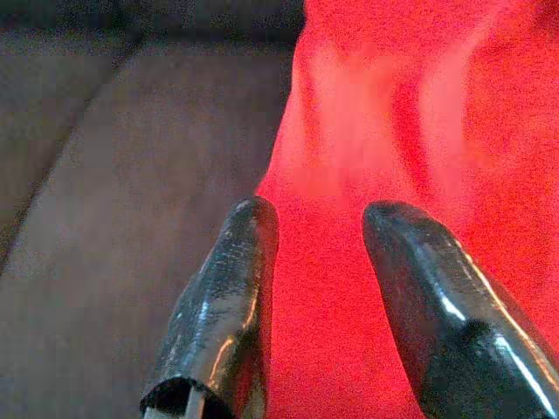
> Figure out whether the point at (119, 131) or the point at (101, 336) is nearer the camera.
point at (101, 336)
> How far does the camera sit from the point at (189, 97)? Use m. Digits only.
0.38
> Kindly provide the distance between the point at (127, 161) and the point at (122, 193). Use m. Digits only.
0.04
